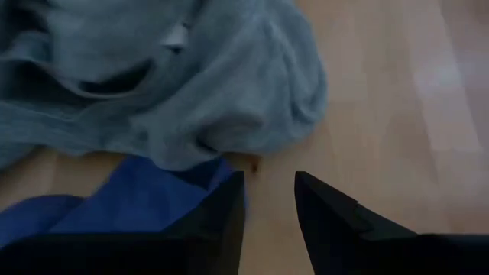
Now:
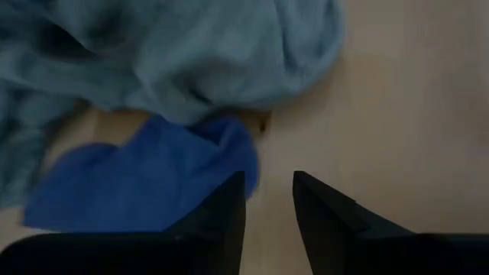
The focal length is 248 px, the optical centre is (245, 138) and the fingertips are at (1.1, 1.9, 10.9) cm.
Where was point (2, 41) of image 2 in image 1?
out of view
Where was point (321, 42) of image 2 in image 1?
[314, 96]
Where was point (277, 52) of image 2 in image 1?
[286, 105]
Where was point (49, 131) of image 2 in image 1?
out of view
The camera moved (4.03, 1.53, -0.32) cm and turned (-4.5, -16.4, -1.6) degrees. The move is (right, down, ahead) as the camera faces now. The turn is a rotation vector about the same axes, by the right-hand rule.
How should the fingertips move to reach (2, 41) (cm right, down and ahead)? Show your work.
Match in image 1: out of view, so can't triangulate
Estimated depth ≈ 15.2 cm
Right of the camera = (x - centre x) · depth / focal length = (2 - 245) · 15.2 / 248 = -14.9 cm
Down from the camera = (y - centre y) · depth / focal length = (41 - 138) · 15.2 / 248 = -5.9 cm
From the fingertips = (right, down, depth) - fingertips = (-14.9, -5.9, 15.2) - (1.1, 1.9, 10.9) = (-16.0, -7.8, 4.3) cm
If I closed now, would that point be between the fingertips? no
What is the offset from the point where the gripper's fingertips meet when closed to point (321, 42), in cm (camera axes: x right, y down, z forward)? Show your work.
Match in image 1: (314, 96)
Lens distortion: small
Without the rotation = (314, 96) rotated by (4.5, 16.4, 1.6) degrees = (404, 72)
Parallax in x = 404 - 321 = 83 px
Pixels from centre = 404 - 245 = 159 px
Depth = (focal length · move right - pixels from centre · move ahead) / parallax = (248 · 4.03 - 159 · (-0.32)) / 83 = (999.44 - (-50.88)) / 83 = 1050.32 / 83 = 12.7 cm
Right of the camera = (x - centre x) · depth / focal length = (321 - 245) · 12.7 / 248 = 3.9 cm
Down from the camera = (y - centre y) · depth / focal length = (42 - 138) · 12.7 / 248 = -4.9 cm
From the fingertips = (right, down, depth) - fingertips = (3.9, -4.9, 12.7) - (1.1, 1.9, 10.9) = (2.8, -6.8, 1.8) cm
If I closed now, would that point be between the fingertips? no
